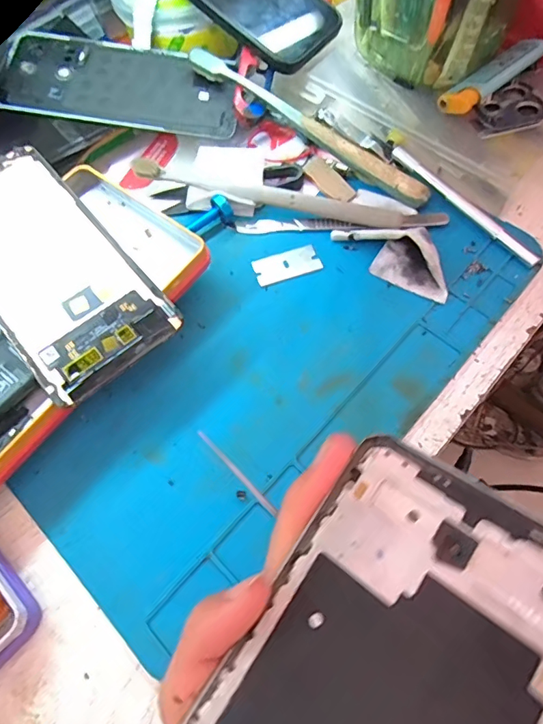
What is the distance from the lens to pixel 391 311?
26.6 cm

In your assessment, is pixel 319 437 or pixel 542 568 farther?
pixel 319 437

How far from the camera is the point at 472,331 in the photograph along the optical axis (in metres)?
0.256

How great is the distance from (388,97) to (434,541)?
30.2 centimetres

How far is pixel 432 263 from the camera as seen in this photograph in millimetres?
264

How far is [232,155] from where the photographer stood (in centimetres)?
30.6

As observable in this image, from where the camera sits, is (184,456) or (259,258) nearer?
(184,456)

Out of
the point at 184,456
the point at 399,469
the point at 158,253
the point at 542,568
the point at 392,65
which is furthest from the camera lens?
the point at 392,65

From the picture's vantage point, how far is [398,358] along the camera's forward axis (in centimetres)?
25.3

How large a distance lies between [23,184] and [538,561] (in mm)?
294

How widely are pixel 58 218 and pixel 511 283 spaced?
0.255 metres

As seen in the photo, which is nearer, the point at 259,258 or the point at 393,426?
the point at 393,426

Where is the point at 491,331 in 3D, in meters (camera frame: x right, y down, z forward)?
(0.119, -0.017, 0.256)

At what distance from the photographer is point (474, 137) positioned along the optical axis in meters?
0.284

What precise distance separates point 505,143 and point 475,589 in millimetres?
264

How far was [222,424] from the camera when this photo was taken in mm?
241

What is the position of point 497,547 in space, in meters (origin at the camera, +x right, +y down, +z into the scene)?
(0.056, 0.046, 0.120)

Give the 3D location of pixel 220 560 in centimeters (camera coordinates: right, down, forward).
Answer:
(-2.3, 8.7, 21.6)

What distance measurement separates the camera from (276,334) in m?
0.262

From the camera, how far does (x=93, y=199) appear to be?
0.287 meters

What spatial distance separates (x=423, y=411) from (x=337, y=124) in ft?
0.674

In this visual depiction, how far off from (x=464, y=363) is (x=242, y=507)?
0.136 metres

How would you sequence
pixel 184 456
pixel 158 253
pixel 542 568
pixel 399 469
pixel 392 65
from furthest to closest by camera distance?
pixel 392 65 > pixel 158 253 > pixel 184 456 > pixel 399 469 > pixel 542 568
